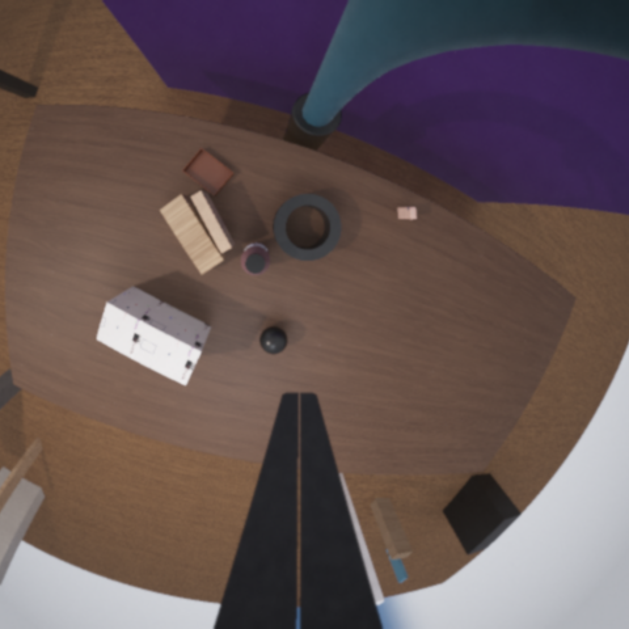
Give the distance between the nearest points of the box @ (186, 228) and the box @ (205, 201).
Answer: 0.7cm
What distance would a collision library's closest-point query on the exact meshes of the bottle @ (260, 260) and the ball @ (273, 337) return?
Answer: 10.9cm
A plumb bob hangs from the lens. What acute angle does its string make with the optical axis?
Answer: 21 degrees
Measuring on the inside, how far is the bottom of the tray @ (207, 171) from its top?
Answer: 1.2cm
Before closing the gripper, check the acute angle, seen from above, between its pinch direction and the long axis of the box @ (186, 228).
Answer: 60 degrees
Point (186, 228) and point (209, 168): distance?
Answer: 11.9cm
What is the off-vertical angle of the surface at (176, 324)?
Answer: 0 degrees
